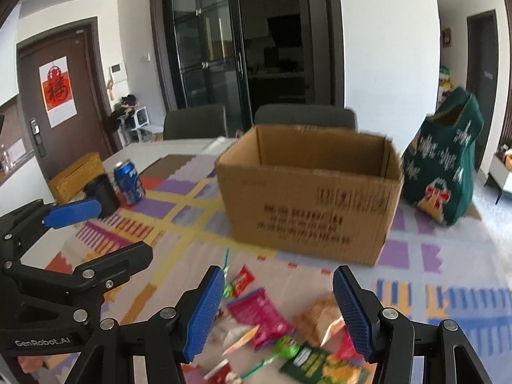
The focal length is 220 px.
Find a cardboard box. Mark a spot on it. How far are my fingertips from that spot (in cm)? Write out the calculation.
Where the fingertips would meet: pixel (280, 271), depth ~ 12.9 cm
Cardboard box: pixel (312, 191), depth ~ 25.3 cm
Ahead = object depth - fingertip depth = 25.3 - 12.9 = 12.4 cm
Right of the fingertips ~ 3.8 cm
Down from the fingertips ~ -5.7 cm
Straight-line distance = sqrt(ahead**2 + right**2 + down**2) = sqrt(12.4**2 + 3.8**2 + (-5.7)**2) = 14.2 cm
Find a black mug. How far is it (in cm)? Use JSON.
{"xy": [99, 188], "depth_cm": 43.2}
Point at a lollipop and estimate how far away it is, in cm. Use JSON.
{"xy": [286, 346], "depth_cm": 21.0}
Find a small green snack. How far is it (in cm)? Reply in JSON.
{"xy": [338, 380], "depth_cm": 17.9}
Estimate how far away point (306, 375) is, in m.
0.19
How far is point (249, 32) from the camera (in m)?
2.58
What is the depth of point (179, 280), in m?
0.31
